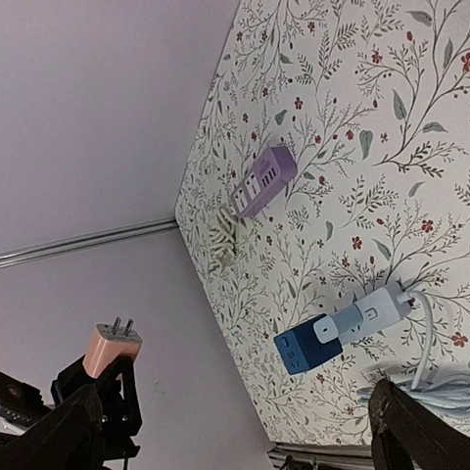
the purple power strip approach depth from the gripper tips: 391 mm
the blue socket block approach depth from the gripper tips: 226 mm
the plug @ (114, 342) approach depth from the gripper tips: 131 mm
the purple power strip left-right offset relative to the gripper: right by 61 mm
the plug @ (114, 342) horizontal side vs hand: left
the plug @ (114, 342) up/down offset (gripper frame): down by 101 mm
